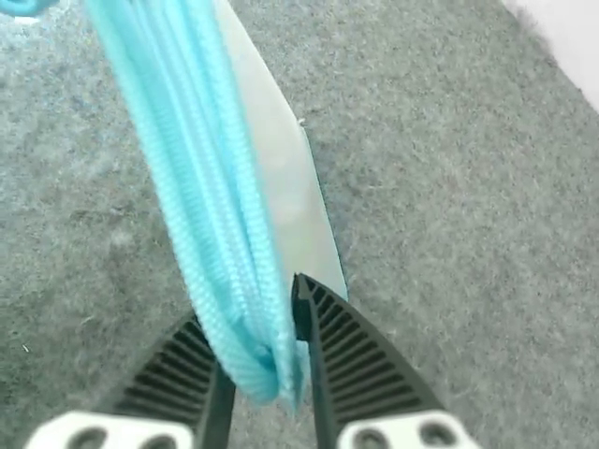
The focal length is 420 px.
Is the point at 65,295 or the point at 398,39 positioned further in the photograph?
the point at 398,39

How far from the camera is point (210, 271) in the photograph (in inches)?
3.86

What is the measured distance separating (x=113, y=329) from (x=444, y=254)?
220 millimetres

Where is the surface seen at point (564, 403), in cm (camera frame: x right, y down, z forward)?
(17.9, 12.5, 29.4)

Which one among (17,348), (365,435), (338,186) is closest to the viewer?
(365,435)

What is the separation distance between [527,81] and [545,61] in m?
0.034

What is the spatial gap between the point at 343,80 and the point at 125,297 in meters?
0.214

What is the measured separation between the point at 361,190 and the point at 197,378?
8.79 inches

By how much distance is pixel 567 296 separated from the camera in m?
0.315

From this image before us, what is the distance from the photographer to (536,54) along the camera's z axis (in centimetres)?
36.9

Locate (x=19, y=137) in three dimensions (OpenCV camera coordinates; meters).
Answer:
(-0.178, -0.054, 0.260)

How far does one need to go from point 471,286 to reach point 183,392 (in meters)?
0.255

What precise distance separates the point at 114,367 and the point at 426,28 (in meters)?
0.337

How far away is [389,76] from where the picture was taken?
12.92 inches

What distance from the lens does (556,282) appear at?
0.315m

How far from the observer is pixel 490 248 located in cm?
31.0

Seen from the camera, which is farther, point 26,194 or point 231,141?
point 26,194

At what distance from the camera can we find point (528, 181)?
33.1cm

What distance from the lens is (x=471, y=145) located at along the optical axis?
0.327 metres

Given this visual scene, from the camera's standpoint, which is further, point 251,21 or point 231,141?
point 251,21

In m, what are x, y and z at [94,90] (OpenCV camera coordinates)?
(-0.140, -0.088, 0.277)

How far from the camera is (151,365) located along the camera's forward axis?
0.093 m

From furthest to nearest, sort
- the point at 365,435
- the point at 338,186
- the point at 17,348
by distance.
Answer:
the point at 338,186 → the point at 17,348 → the point at 365,435
